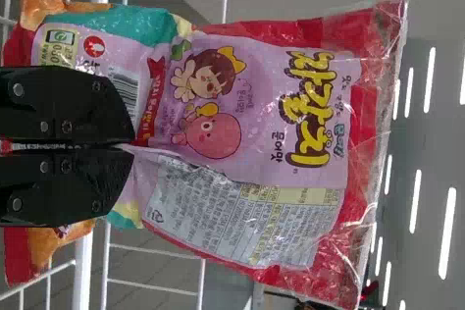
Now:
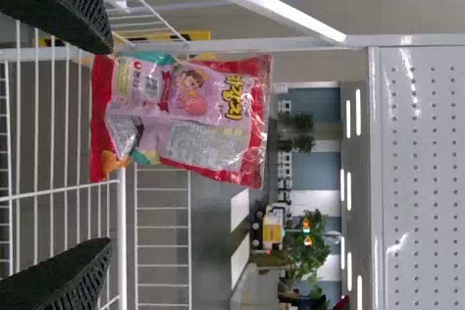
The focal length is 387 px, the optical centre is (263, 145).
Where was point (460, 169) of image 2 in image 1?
out of view
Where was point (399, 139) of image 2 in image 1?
out of view
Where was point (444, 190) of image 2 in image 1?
out of view
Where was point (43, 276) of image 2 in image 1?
on the gripper
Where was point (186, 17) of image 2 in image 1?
out of view
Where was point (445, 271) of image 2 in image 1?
out of view
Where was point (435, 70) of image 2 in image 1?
out of view
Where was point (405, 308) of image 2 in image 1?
out of view
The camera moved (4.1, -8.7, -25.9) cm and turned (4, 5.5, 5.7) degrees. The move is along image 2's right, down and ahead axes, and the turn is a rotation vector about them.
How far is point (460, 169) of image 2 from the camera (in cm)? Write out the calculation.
In image 1: out of view, so can't triangulate
Depth ≈ 49.5 cm
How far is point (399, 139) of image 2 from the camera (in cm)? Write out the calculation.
In image 1: out of view, so can't triangulate
Depth ≈ 50.1 cm
